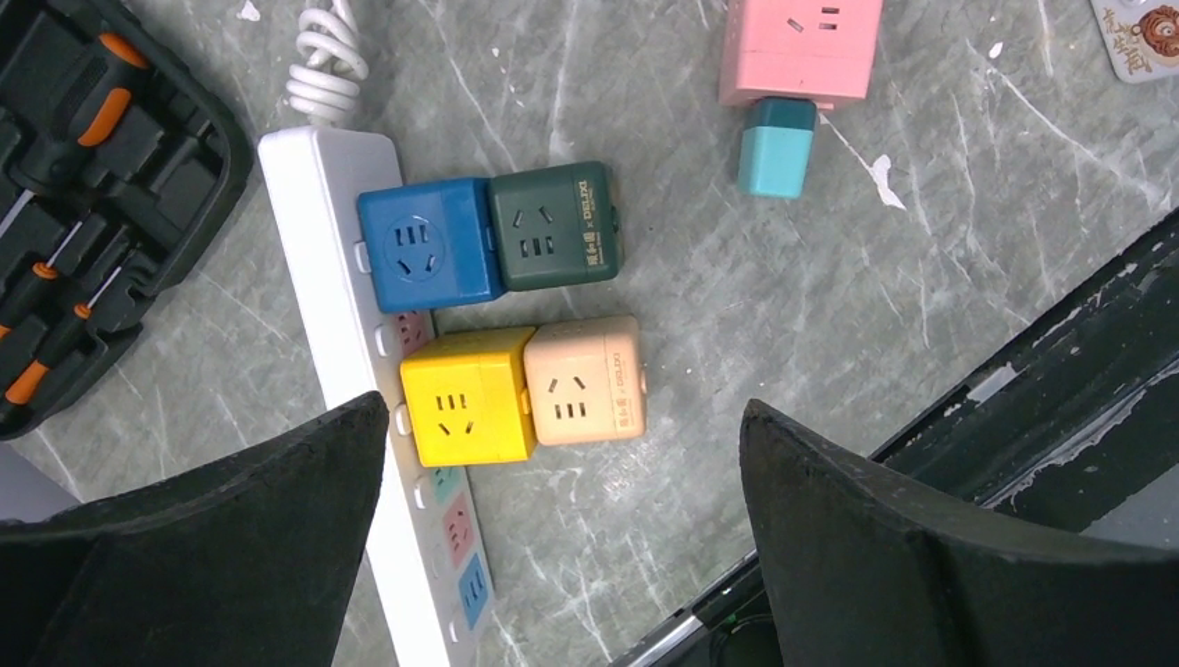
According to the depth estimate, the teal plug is 27.8 cm from the camera.
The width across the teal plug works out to 3.2 cm.
